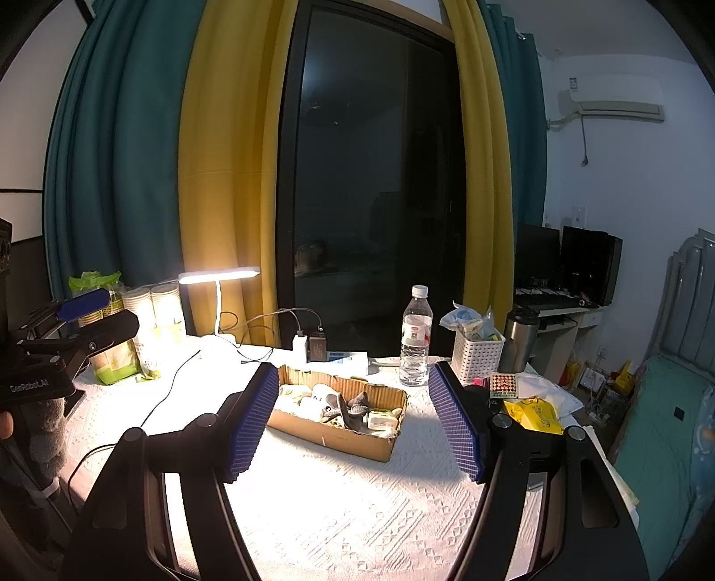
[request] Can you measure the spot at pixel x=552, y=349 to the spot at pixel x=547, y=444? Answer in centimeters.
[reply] 176.0 cm.
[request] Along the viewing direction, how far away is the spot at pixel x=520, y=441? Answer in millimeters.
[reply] 67 mm.
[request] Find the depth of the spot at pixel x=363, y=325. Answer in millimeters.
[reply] 1167 mm.
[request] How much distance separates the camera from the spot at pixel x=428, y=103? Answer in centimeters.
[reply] 97.9 cm.
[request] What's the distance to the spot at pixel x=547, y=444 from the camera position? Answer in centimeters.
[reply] 6.7 cm.
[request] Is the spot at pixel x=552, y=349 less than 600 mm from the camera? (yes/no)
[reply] No.
